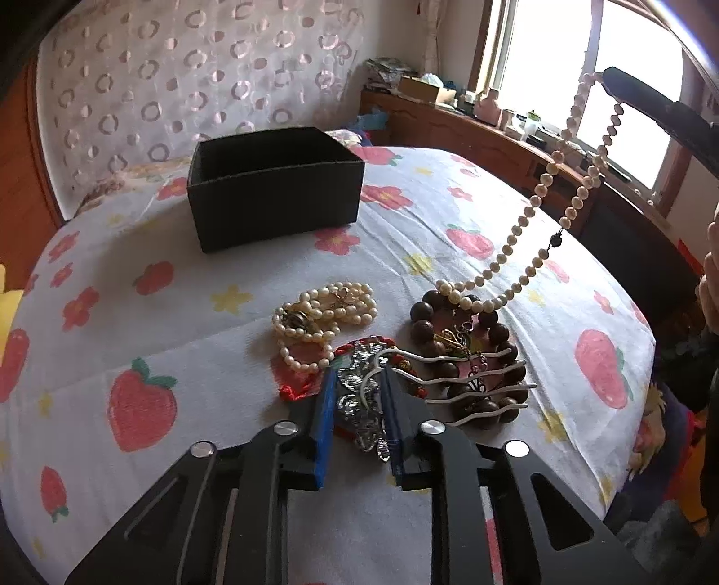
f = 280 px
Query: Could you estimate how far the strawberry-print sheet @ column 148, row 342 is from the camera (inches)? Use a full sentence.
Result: Relative to the camera, the strawberry-print sheet @ column 148, row 342 sits at a depth of 5.1 in.
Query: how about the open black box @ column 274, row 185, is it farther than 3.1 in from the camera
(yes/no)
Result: yes
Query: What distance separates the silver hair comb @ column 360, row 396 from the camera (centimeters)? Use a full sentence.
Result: Along the camera's viewing axis, the silver hair comb @ column 360, row 396 is 11.1 cm out.
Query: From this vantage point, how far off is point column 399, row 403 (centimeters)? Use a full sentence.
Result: From the lens, point column 399, row 403 is about 8.7 cm away.
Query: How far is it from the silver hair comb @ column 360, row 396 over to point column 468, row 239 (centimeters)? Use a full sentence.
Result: From the silver hair comb @ column 360, row 396 to point column 468, row 239 it is 18.9 cm.
